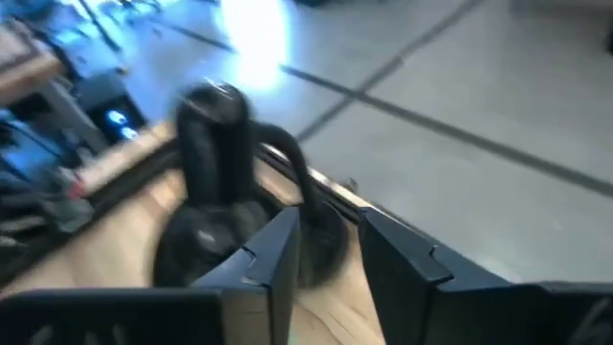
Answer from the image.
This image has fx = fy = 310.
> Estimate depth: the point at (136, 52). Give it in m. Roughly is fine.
3.54 m
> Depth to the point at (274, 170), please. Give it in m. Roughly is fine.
0.57 m
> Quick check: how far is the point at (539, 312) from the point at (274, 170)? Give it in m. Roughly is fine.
0.54 m
